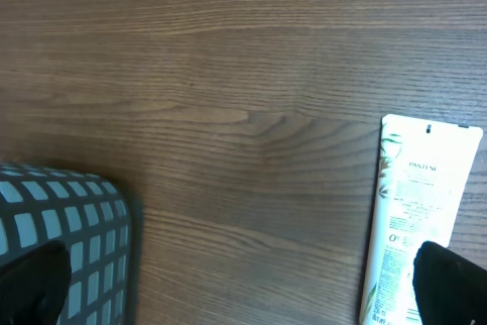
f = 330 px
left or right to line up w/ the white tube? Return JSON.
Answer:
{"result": "right"}
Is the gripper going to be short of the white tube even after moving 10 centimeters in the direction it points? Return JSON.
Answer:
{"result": true}
